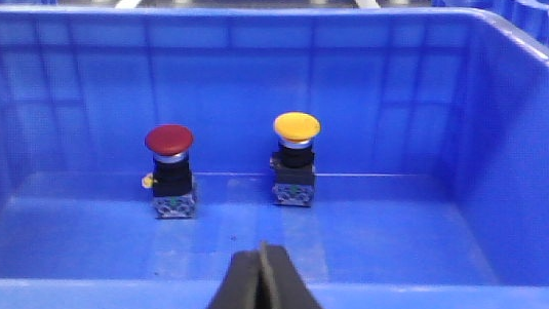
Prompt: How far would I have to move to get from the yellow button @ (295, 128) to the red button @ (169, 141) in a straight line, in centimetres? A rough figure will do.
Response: 10 cm.

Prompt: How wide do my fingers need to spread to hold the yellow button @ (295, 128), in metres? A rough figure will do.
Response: 0.04 m.

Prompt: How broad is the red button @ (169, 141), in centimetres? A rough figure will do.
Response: 4 cm.

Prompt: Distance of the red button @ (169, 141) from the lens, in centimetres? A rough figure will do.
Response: 39 cm.

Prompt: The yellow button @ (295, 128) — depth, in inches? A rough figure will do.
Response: 16 in.

